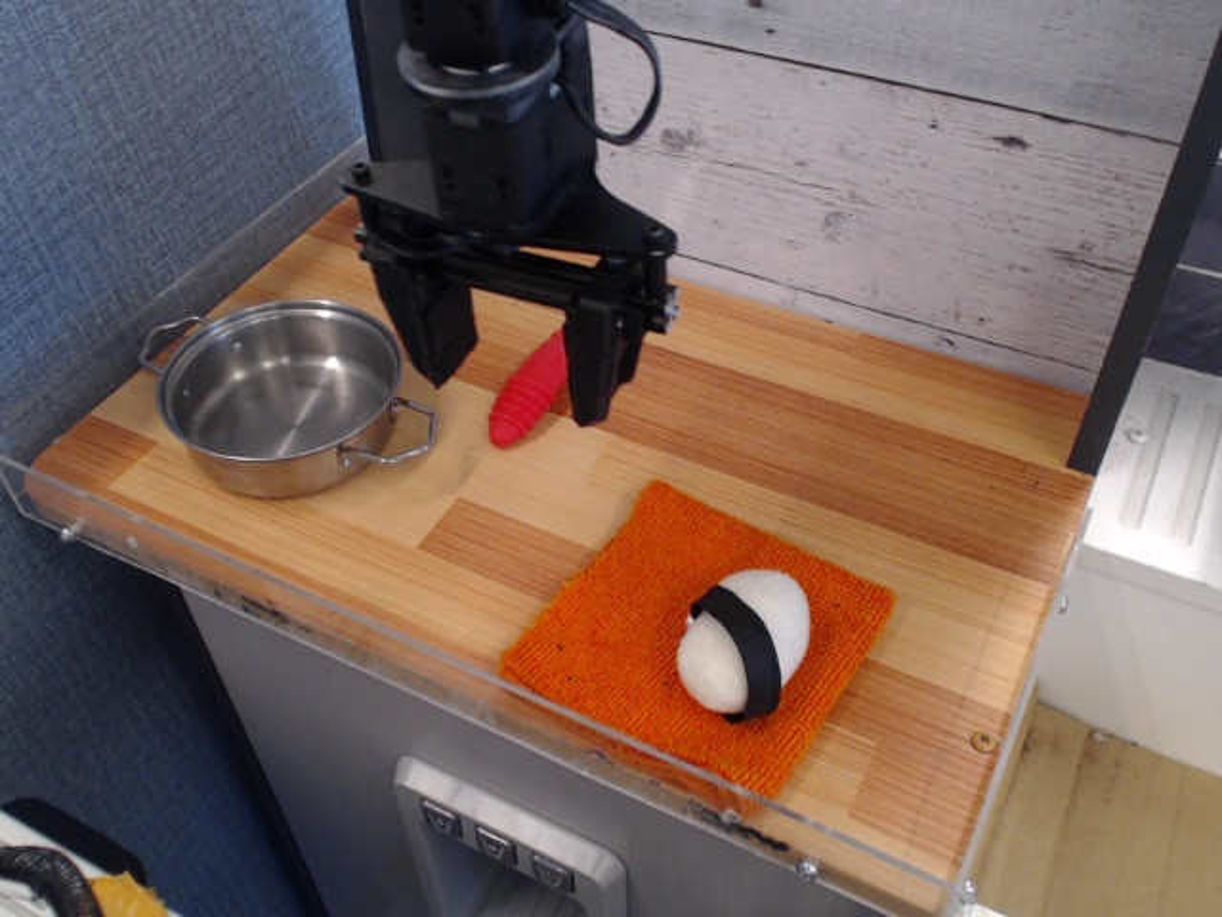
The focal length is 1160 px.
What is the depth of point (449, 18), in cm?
27.4
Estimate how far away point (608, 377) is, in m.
0.331
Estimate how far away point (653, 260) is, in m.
0.309
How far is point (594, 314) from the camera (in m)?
0.314
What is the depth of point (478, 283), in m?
0.340
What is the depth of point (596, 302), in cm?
31.3
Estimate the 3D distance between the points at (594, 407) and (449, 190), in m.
0.075
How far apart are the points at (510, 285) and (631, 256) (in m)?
0.045
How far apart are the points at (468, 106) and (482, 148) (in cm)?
1.8
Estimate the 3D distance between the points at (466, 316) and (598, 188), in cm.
7.2
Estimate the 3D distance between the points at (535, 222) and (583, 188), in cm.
2.2
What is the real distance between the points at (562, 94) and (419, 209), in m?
0.051
